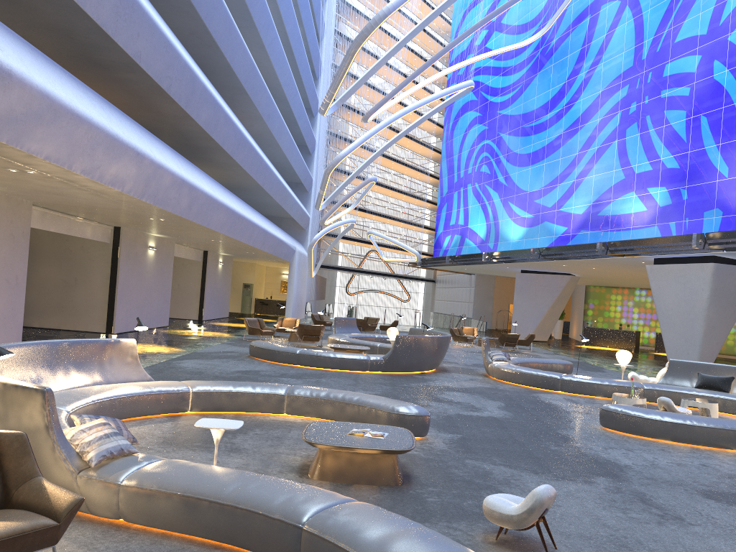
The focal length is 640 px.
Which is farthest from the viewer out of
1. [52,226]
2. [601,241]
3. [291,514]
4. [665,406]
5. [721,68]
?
[601,241]

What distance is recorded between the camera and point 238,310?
43.7m

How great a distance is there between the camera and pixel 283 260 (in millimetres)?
35567

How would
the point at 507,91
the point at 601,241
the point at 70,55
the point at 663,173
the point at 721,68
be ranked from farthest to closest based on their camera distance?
the point at 507,91 > the point at 601,241 > the point at 663,173 > the point at 721,68 > the point at 70,55

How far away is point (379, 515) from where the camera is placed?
4.20 meters

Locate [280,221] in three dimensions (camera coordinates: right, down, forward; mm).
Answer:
(-5984, -5260, 43654)

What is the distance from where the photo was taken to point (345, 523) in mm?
4062

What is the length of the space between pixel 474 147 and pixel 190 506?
38.8 meters

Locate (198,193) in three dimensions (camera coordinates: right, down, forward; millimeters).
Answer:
(-4276, -2629, 16094)

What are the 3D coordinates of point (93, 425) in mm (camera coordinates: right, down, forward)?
(-2181, 1019, 5066)

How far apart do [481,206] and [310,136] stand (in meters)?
11.6

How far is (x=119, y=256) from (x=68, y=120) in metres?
11.7

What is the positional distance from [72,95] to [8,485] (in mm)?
7098

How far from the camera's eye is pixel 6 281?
1411 centimetres

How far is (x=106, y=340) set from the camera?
8.75 meters

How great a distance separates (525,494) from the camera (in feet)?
21.0

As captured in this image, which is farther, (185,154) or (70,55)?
(185,154)

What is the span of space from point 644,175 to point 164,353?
65.1 feet

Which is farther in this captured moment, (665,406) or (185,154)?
(185,154)

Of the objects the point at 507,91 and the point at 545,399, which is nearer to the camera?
the point at 545,399

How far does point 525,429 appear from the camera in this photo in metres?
9.84

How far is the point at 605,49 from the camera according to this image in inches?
1126

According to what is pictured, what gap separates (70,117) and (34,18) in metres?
4.75
